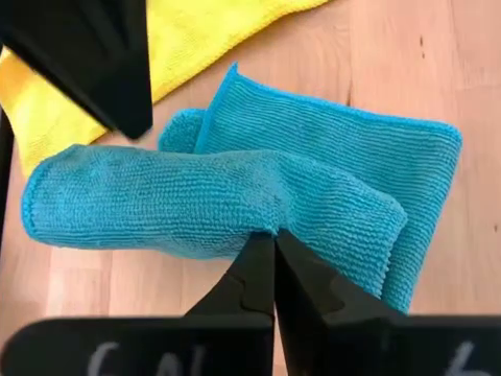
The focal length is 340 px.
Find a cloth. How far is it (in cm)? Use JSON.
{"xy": [398, 151], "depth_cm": 14.6}
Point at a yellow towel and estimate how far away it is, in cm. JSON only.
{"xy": [198, 27], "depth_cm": 20.2}
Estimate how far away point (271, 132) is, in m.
0.168
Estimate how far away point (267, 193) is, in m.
0.112
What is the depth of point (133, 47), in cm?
11.2
